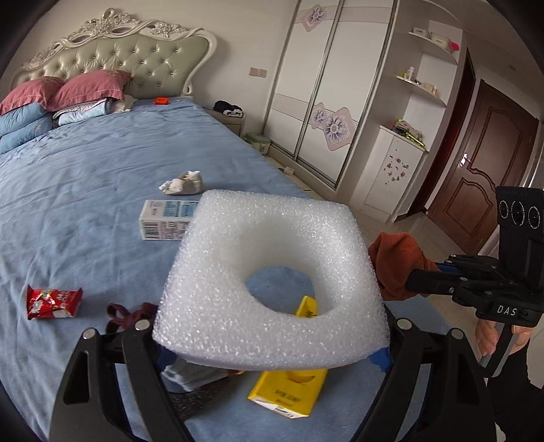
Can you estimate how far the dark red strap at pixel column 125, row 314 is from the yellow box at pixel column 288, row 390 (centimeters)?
16.5 cm.
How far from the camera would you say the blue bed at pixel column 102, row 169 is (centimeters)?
38.4 cm.
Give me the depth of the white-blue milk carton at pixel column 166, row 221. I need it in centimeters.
25.5 cm.
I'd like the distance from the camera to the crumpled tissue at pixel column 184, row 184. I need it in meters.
0.357 m.
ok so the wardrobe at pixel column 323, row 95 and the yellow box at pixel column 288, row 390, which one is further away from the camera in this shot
The wardrobe.
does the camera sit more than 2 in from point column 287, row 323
Yes.
